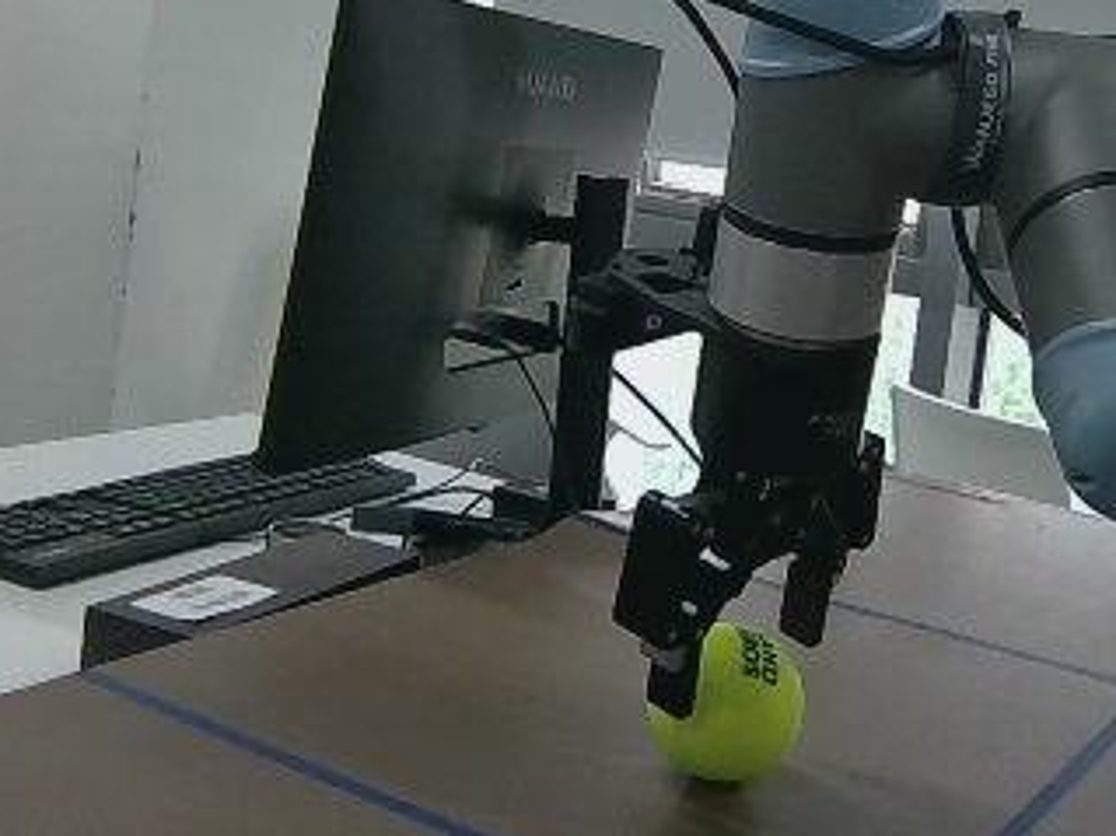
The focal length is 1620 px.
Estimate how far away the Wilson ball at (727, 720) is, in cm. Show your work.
Real size ≈ 6.3 cm
Endpoints: (689, 770), (781, 652)
Size in pixels = √((781 − 689)² + (770 − 652)²) = 150 px
Distance from the camera = focal length × real size ÷ size in pixels = 1620 × 6.3 ÷ 150 = 68.0 cm
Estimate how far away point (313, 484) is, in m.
1.433
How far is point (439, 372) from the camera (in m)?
1.171
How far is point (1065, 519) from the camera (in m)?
1.294
